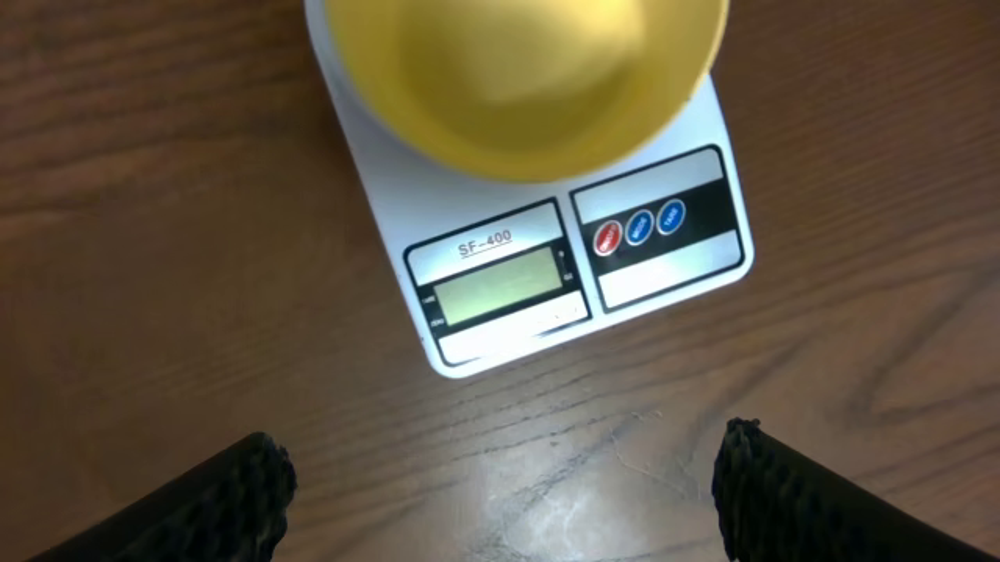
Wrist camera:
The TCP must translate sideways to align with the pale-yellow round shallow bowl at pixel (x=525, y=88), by 9 millimeters to the right.
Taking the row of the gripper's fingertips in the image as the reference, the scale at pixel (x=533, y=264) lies above it.
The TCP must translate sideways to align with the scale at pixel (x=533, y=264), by 13 millimeters to the right.
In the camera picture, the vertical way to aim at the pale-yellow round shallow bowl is up.
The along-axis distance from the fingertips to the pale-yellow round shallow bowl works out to 133 millimeters.
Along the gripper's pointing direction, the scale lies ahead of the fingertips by 127 millimeters.
